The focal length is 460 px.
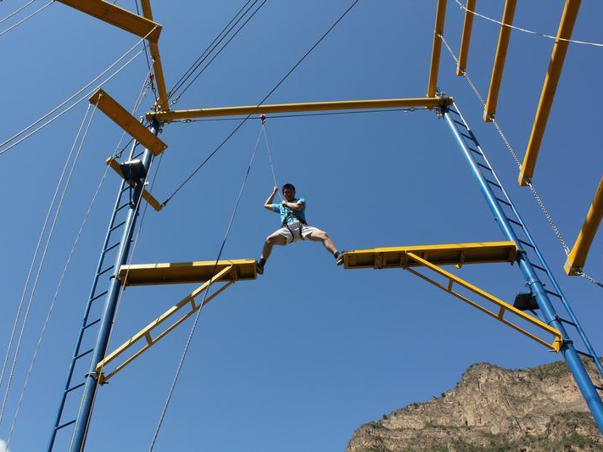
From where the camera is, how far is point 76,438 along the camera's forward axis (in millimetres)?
5598

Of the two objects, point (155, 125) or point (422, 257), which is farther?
point (155, 125)

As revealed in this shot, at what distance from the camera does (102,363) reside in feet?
20.4

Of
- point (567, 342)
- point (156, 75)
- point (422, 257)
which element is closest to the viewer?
point (567, 342)

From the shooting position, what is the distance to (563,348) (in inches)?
250

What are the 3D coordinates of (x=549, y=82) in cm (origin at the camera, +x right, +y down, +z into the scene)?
(346, -200, 647)

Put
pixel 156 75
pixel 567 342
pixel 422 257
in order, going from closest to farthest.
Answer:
pixel 567 342 < pixel 422 257 < pixel 156 75

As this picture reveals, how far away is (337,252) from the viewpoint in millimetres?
7552

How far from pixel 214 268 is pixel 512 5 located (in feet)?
20.9

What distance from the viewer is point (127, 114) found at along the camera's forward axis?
25.0 feet

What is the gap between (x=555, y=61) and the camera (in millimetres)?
6308

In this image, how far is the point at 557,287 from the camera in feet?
22.7

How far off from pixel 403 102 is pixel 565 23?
4.46m

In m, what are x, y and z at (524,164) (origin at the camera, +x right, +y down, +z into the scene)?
(3.51, -0.97, 7.28)

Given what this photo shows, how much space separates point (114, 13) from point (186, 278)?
4.77 m

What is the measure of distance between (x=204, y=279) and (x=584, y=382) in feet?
18.1

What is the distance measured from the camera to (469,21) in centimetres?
903

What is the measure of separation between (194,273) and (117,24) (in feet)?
15.2

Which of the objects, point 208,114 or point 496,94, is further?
point 208,114

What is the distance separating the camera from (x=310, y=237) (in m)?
7.87

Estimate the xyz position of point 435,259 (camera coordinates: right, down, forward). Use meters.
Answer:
(2.21, 0.56, 7.62)

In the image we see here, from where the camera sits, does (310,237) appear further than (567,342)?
Yes

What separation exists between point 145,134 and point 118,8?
7.25 ft
